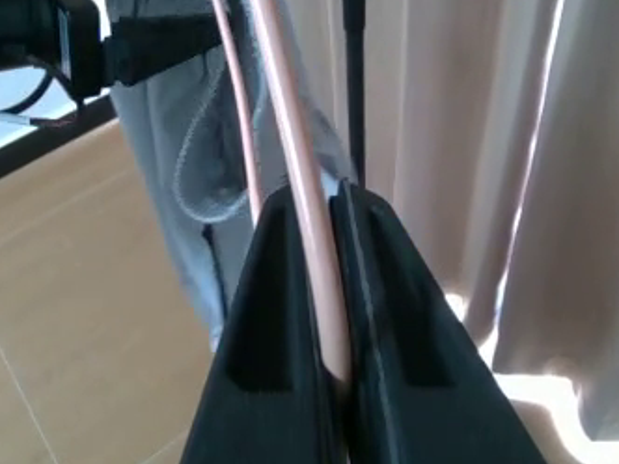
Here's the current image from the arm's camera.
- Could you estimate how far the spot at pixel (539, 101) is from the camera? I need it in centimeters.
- approx. 71.5 cm
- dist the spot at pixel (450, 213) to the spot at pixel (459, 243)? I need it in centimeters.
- approx. 7.0 cm
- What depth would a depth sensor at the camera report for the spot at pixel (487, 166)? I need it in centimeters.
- approx. 86.3 cm
